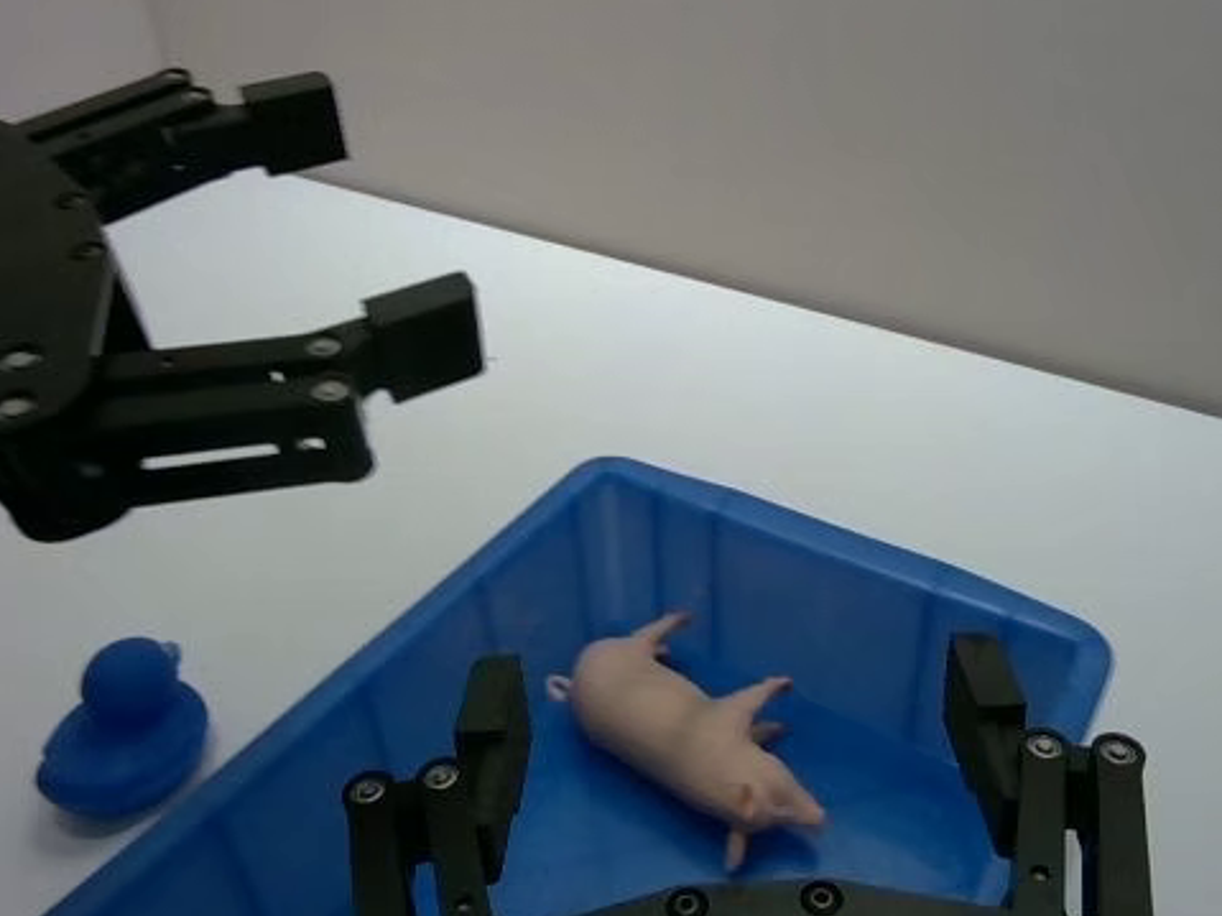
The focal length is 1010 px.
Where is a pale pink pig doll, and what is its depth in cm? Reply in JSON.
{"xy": [690, 736], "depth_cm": 30.1}
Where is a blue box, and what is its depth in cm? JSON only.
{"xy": [840, 544], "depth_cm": 31.1}
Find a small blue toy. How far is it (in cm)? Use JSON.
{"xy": [128, 731], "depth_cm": 30.7}
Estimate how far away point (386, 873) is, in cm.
13.7
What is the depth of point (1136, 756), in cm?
14.8
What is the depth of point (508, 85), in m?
0.635
